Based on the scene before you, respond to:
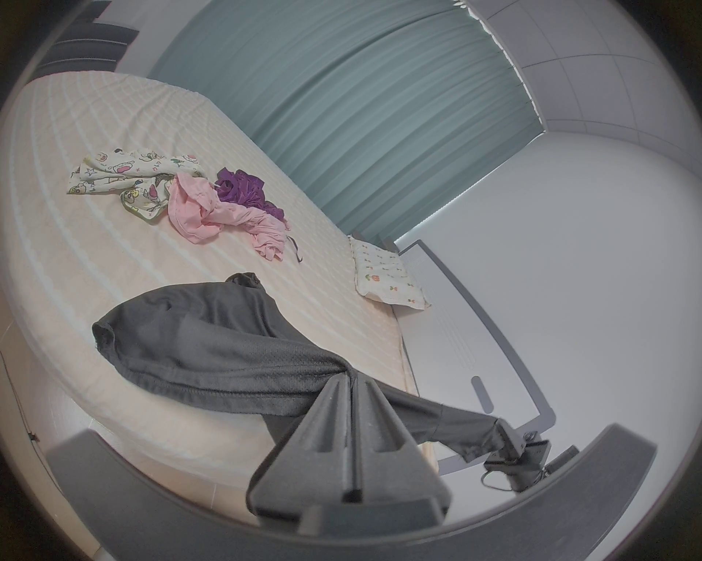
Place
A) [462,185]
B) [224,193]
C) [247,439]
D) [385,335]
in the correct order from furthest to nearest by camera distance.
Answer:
[462,185]
[385,335]
[224,193]
[247,439]

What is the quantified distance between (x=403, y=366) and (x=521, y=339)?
521 mm

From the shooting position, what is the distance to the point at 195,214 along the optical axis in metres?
0.321

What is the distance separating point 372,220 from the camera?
5.813 ft

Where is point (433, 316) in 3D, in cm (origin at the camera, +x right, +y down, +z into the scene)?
(43.8, 19.2, 94.2)

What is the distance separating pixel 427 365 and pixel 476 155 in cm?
190.5

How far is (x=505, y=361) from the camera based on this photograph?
0.558 m

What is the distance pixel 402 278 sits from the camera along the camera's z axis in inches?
43.82

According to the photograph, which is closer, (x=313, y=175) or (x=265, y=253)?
(x=265, y=253)

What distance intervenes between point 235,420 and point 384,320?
0.870 metres

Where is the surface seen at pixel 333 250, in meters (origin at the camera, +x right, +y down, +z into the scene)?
(-0.092, -0.166, 1.032)

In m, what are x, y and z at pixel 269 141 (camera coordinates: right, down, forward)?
(-0.687, -1.180, 1.311)

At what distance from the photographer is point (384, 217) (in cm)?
175.6

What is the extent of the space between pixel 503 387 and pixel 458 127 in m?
1.967

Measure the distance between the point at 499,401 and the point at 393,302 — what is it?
2.141 feet

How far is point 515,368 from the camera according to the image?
0.516 m

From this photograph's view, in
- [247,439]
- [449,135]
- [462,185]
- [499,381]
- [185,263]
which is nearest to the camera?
[247,439]

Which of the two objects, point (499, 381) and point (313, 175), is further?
point (313, 175)

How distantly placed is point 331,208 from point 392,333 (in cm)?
124.4

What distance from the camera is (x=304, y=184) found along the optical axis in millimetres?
1548

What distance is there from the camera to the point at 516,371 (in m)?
0.507

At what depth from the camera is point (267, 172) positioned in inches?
36.61

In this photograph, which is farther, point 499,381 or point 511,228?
point 511,228
